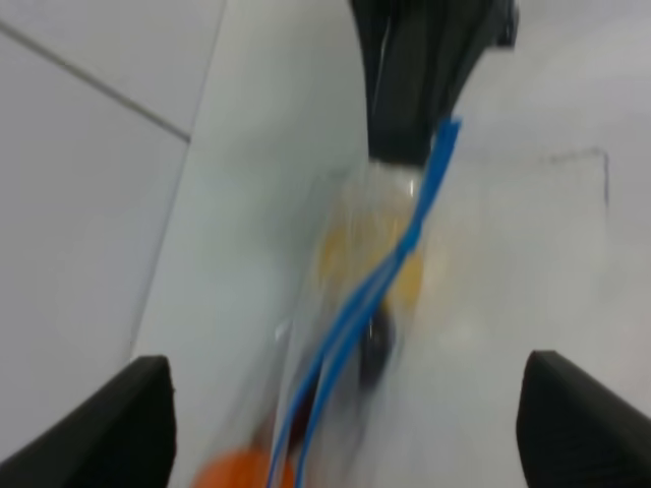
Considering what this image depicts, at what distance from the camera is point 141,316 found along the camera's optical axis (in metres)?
0.631

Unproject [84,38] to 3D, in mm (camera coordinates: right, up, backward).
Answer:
(-228, 194, -576)

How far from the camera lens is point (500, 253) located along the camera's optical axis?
41.7cm

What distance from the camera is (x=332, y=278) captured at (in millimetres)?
487

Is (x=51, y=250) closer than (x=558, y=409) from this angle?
No

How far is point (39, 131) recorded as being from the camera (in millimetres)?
538

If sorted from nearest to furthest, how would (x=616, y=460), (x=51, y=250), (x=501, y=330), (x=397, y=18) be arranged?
(x=616, y=460) < (x=397, y=18) < (x=501, y=330) < (x=51, y=250)

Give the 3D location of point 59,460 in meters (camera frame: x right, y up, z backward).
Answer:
(-0.037, -0.029, -0.085)

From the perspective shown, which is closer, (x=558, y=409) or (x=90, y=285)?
(x=558, y=409)

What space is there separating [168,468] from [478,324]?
0.317 meters

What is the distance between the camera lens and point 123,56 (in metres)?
0.612

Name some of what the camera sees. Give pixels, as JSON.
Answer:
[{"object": "blue strip", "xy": [407, 234]}]

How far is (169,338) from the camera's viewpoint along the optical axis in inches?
23.59

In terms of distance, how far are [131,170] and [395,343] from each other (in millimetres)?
337

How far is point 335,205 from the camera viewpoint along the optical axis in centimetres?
52.1

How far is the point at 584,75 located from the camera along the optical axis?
424 millimetres

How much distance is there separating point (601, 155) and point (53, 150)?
445 millimetres

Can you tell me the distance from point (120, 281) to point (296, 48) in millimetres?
292
